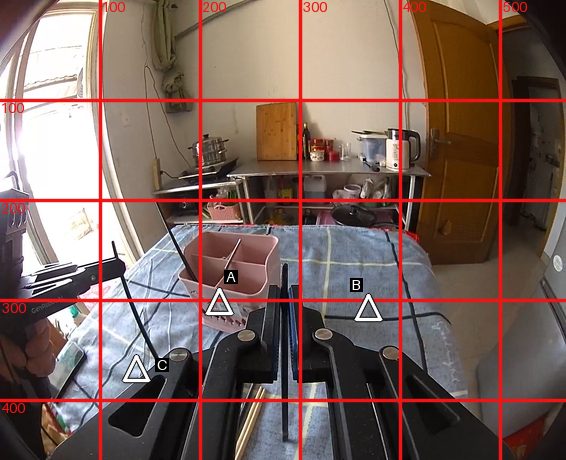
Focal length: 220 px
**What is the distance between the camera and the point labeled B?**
0.349 m from the camera.

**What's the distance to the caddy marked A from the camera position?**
Its depth is about 0.299 m.

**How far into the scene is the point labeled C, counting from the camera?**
The point labeled C sits about 0.260 m away.

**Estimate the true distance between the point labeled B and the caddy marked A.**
That's roughly 0.249 m.

